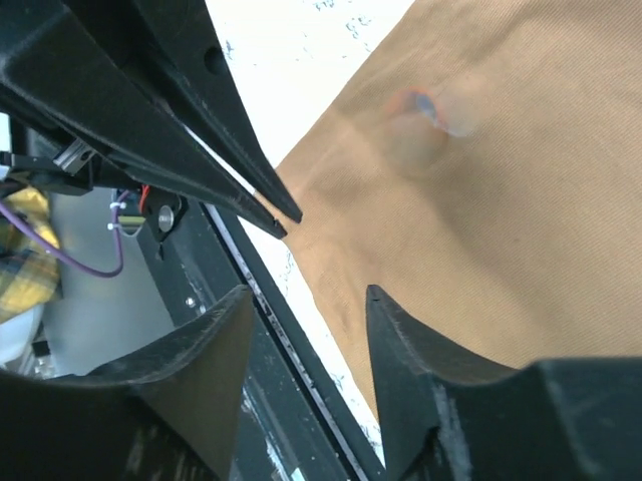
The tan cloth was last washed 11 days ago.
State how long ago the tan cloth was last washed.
11 days ago
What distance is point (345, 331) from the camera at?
0.300 m.
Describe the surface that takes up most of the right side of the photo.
Tan woven cloth
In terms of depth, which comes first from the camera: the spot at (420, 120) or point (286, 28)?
The spot at (420, 120).
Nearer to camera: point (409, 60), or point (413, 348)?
Point (413, 348).
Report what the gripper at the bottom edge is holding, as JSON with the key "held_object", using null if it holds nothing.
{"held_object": null}
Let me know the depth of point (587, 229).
0.202 m.
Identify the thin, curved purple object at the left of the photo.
It looks like a purple cable or wire.
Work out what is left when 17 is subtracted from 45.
Subtracting 17 from 45 leaves 28.
